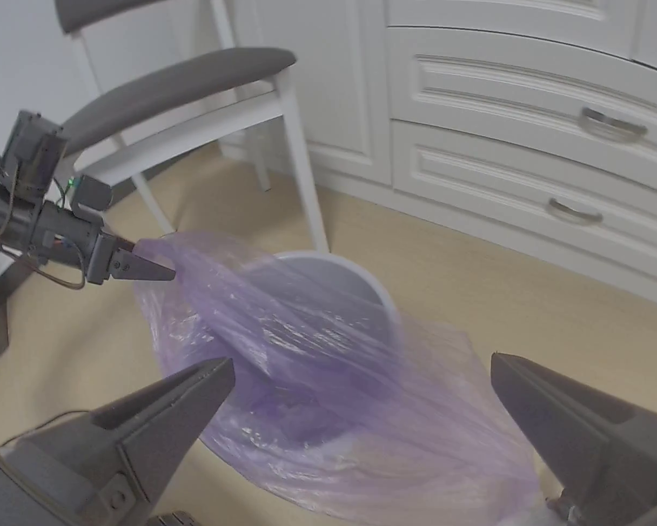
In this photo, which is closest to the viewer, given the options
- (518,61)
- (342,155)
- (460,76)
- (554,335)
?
(518,61)

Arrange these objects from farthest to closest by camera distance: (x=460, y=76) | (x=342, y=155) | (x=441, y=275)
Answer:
(x=342, y=155), (x=441, y=275), (x=460, y=76)

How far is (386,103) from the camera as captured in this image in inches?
19.57

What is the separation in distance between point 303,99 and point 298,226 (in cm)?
33.0

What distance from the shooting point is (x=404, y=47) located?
38.6cm

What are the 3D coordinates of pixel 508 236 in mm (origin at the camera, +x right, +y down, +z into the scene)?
(400, -50, 547)

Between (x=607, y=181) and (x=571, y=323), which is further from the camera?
(x=571, y=323)

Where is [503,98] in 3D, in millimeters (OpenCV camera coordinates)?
(284, -261, 349)

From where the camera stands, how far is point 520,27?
0.256 m

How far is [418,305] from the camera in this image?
0.538m

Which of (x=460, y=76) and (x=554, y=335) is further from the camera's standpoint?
(x=554, y=335)

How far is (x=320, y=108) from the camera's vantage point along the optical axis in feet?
2.010

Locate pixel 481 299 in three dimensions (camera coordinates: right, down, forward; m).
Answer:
(0.304, 0.081, 0.515)

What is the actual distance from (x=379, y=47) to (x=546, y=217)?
468 mm

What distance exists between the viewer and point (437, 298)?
0.538 metres

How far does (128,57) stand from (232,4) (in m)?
0.593

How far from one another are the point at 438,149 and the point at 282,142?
487 millimetres

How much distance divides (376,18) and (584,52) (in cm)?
35.1

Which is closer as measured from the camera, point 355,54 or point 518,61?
point 518,61

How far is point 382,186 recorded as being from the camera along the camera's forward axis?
683 millimetres

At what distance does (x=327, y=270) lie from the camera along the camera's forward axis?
1.079 feet

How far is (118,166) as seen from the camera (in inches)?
12.12

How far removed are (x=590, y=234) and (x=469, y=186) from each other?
269 millimetres
